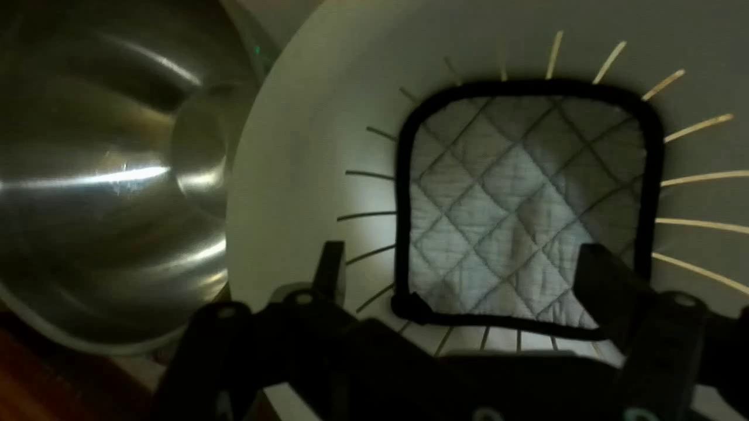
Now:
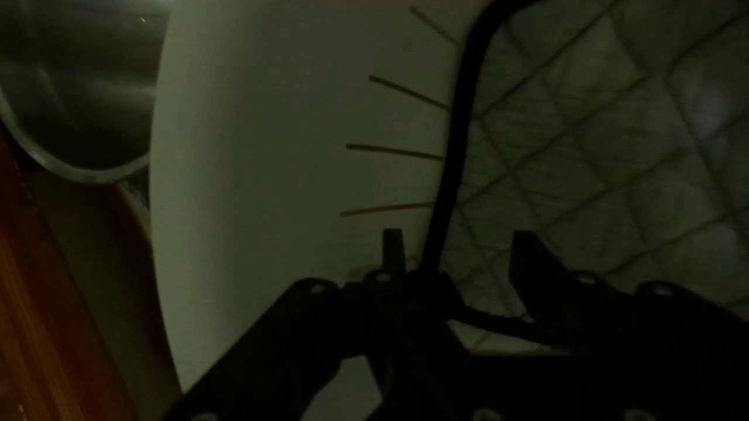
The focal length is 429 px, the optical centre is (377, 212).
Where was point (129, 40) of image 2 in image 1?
[119, 233]
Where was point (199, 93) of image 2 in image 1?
[261, 266]
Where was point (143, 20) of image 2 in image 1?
[125, 214]
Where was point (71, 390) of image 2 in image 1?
out of view
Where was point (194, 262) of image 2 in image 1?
hidden
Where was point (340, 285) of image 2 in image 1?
moved
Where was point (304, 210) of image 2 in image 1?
hidden
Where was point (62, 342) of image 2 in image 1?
out of view
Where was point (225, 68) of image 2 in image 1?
[271, 246]
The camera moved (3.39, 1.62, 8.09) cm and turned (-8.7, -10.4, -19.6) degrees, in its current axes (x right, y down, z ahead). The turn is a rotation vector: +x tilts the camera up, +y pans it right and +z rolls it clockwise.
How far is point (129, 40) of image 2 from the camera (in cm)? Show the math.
Same point in image 1: (119, 233)
Lens distortion: small
With the camera's turn undone = (119, 233) rotated by (8.7, 10.4, 19.6) degrees = (229, 100)
Parallax in x = 229 - 129 = 100 px
Pixels from centre = 229 - 377 = -148 px
Depth = (focal length * move right - pixels from centre * move ahead) / parallax = (429 * 3.39 - (-148) * 8.09) / 100 = (1454.31 - (-1197.32)) / 100 = 2651.63 / 100 = 26.5 cm
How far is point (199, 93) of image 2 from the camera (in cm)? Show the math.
Same point in image 1: (261, 266)
Lens distortion: small
With the camera's turn undone = (261, 266) rotated by (8.7, 10.4, 19.6) degrees = (340, 173)
Parallax in x = 340 - 199 = 141 px
Pixels from centre = 340 - 377 = -37 px
Depth = (focal length * move right - pixels from centre * move ahead) / parallax = (429 * 3.39 - (-37) * 8.09) / 141 = (1454.31 - (-299.33)) / 141 = 1753.64 / 141 = 12.4 cm
